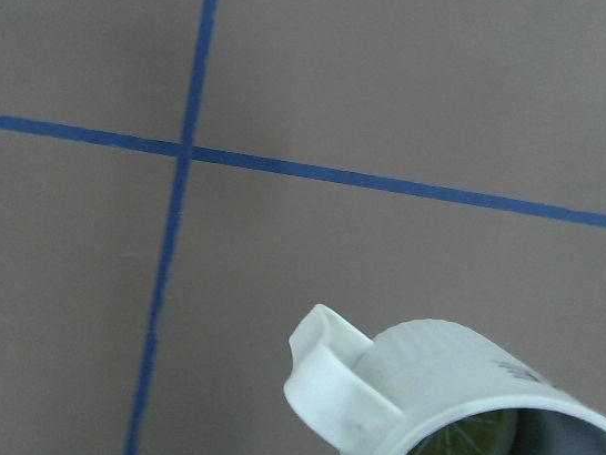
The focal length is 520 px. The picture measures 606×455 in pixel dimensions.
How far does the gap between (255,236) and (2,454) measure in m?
0.250

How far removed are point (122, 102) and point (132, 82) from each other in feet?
0.053

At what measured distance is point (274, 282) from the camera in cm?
39.3

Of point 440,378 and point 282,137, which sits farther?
point 282,137

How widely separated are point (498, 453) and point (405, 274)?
0.196m

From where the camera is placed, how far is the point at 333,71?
382mm

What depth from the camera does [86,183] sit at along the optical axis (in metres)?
0.380

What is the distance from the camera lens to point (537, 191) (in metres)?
0.399

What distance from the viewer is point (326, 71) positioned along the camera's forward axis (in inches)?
15.04

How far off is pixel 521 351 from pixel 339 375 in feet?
1.004

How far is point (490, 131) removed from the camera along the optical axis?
15.46 inches

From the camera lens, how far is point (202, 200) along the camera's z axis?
38.5 cm

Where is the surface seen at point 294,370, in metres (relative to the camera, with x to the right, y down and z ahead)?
(-0.003, 0.046, 0.166)

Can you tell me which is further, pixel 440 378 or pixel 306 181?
pixel 306 181

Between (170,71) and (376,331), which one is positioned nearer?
(170,71)

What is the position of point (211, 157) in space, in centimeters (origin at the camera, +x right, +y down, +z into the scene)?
(-6.8, -5.2, 38.3)

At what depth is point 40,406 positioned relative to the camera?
39.2 centimetres

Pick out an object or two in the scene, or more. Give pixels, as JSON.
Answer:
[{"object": "lemon", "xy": [454, 447]}]
